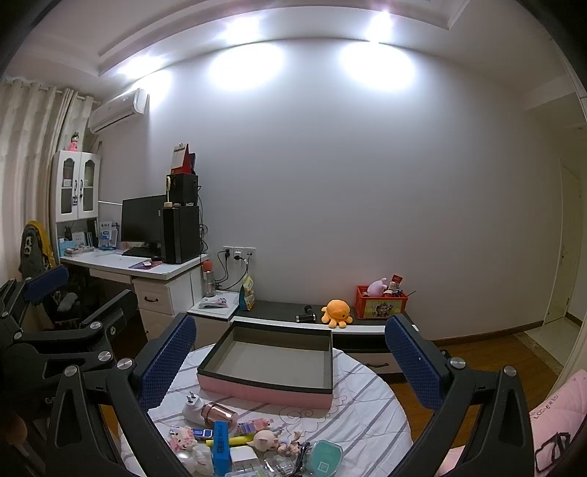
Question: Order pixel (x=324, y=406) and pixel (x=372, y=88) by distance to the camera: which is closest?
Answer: pixel (x=324, y=406)

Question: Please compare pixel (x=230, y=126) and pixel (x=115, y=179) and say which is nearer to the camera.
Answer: pixel (x=230, y=126)

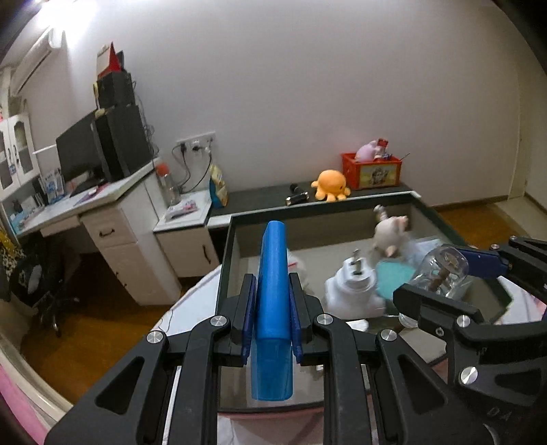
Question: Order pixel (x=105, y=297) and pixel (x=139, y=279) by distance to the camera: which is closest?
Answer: pixel (x=139, y=279)

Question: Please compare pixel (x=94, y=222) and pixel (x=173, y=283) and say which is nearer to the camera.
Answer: pixel (x=94, y=222)

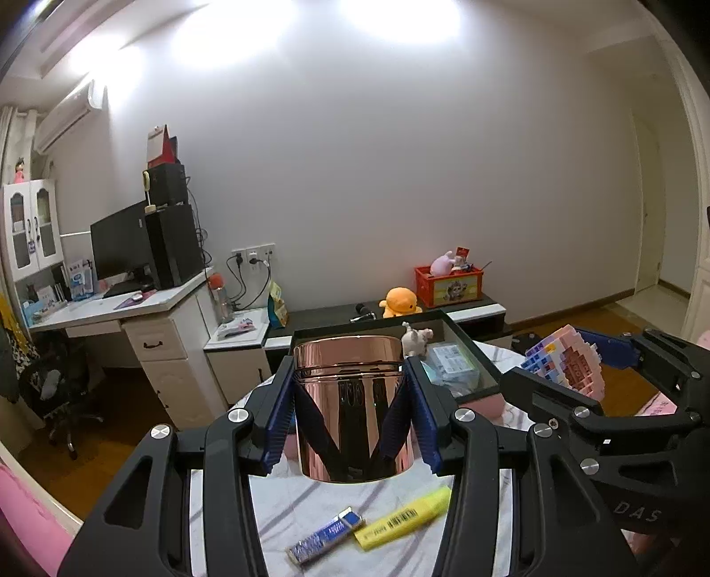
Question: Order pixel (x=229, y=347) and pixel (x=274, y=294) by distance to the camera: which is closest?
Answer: pixel (x=229, y=347)

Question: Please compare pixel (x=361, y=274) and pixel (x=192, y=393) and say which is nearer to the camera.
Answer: pixel (x=192, y=393)

